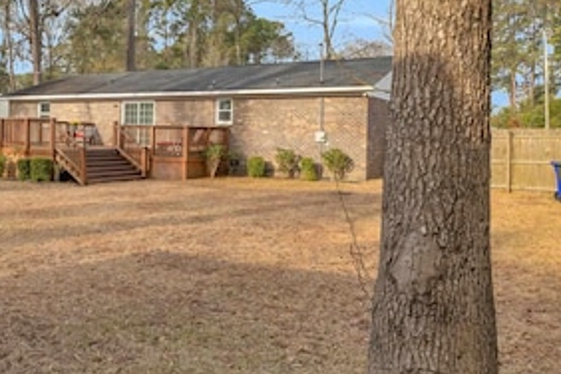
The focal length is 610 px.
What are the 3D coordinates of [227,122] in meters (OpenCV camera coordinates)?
(-1.62, -1.94, 18.15)

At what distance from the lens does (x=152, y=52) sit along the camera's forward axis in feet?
123

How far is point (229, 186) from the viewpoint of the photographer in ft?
48.6

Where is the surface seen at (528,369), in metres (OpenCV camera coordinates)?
(1.42, 1.05, 3.93)

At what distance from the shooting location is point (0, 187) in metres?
12.9

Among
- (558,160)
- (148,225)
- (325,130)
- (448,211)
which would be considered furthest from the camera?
(325,130)

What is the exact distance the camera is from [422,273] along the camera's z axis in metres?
1.96

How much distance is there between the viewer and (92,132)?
2029 centimetres

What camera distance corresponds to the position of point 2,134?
1576 cm

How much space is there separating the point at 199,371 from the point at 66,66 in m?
37.0

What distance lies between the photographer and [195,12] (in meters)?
36.2

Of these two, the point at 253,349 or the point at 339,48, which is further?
the point at 339,48

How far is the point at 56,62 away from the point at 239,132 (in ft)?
76.9

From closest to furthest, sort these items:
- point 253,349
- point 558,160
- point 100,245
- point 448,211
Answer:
point 448,211 → point 253,349 → point 100,245 → point 558,160

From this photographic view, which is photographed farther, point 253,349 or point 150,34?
point 150,34

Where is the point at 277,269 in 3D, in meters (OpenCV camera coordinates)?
(-0.06, 0.81, 6.26)

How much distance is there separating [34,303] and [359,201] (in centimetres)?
825

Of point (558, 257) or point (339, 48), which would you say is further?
point (339, 48)

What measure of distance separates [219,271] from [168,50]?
109ft

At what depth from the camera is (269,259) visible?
6709mm

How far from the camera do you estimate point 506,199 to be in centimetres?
1287

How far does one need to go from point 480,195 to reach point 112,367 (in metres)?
2.41

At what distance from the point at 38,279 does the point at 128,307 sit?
1.23 meters
